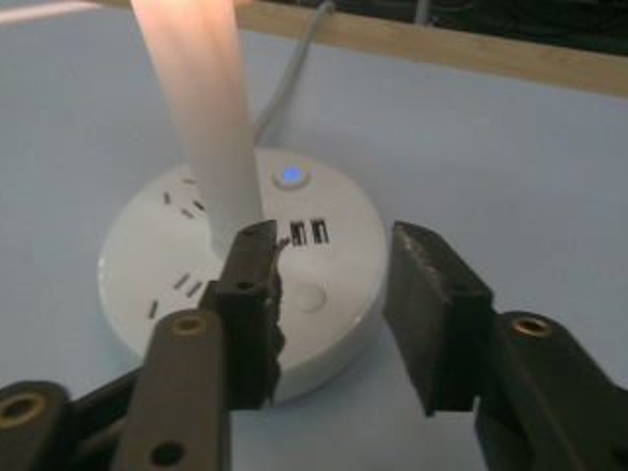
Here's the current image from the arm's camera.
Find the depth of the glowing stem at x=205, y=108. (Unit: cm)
Around 11.2 cm.
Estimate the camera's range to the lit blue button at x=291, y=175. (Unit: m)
Around 0.190 m.
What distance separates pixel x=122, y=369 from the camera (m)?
Around 0.166 m.
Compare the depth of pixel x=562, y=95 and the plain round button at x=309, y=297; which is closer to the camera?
The plain round button at x=309, y=297.
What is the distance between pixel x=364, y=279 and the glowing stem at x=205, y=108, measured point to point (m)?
Around 0.083 m.
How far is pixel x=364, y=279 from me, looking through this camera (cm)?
Around 15.9 cm.
